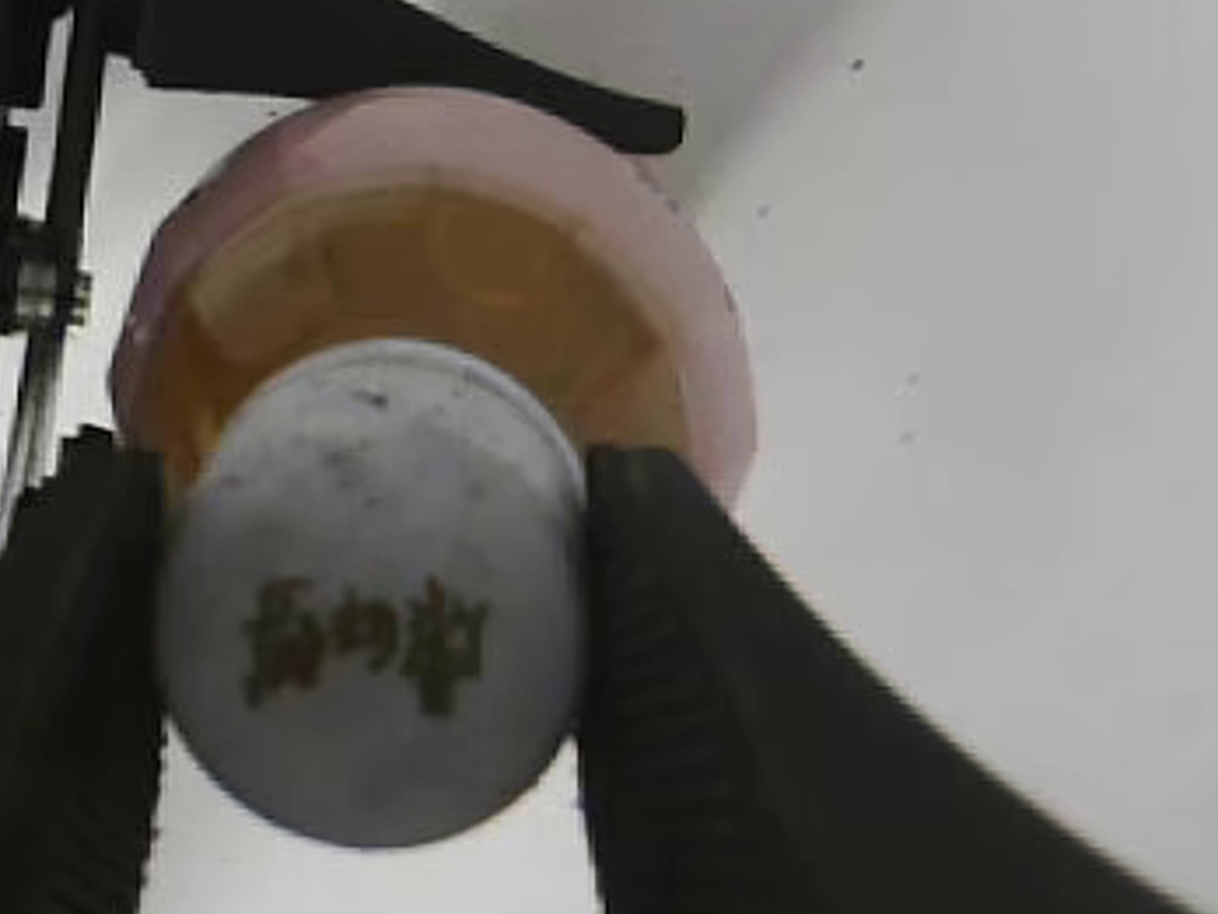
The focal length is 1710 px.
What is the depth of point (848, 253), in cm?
30.1
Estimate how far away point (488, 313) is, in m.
0.123
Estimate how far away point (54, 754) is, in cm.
8.3
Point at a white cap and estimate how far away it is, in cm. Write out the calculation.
Location: (369, 625)
Edge pixels: (371, 341), (371, 845)
Size in pixels = 845 - 341 = 504 px
Physical size ≈ 2.9 cm
Distance from the camera = focal length * physical size / size in pixels = 1710 * 2.9 / 504 = 9.8 cm
